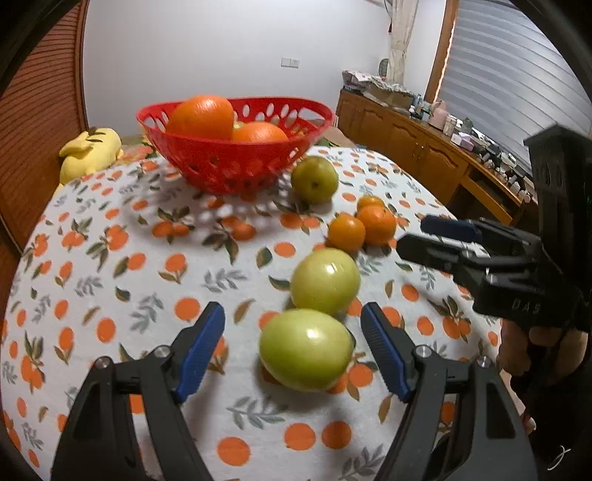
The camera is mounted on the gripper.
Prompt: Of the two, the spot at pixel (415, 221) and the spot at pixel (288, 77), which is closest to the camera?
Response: spot at pixel (415, 221)

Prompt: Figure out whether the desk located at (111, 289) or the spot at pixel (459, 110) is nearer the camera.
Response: desk located at (111, 289)

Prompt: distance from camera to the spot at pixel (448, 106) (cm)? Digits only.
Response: 133

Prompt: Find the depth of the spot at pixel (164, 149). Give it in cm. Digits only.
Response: 19

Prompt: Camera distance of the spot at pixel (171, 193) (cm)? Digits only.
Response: 26

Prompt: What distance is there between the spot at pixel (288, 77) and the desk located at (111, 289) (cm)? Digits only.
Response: 224

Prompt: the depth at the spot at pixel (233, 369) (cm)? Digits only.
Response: 13

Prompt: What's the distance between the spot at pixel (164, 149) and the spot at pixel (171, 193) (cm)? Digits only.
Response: 8

